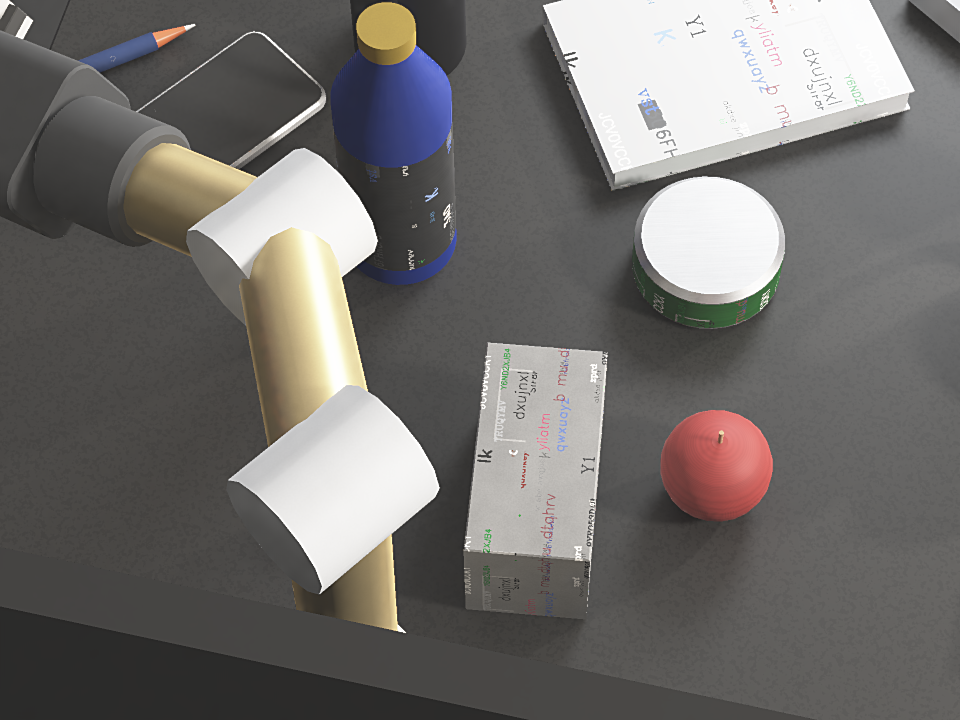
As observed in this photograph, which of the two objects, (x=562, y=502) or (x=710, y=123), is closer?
(x=562, y=502)

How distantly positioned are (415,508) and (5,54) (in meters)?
0.31

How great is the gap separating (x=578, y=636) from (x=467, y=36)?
399 mm

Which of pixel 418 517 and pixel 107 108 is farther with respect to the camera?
pixel 418 517

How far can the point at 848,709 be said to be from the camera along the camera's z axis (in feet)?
4.16

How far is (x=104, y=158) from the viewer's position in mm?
1045

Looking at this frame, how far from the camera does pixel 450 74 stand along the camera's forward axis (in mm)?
1471

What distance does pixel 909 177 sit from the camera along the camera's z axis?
56.32 inches

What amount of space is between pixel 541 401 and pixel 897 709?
0.24m

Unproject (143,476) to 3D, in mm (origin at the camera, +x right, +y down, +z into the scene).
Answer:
(-184, 64, 1339)

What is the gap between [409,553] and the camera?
1.31m

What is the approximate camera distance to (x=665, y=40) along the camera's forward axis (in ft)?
4.79

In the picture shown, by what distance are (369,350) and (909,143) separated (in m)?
0.34

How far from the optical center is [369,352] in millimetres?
1376

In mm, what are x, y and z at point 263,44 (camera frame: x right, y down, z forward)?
(-131, -190, 1473)

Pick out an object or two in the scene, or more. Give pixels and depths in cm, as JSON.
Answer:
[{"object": "marker", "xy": [132, 49], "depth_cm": 147.0}, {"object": "bottle", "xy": [397, 146], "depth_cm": 127.8}]

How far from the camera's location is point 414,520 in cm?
132.4

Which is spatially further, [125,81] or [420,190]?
[125,81]
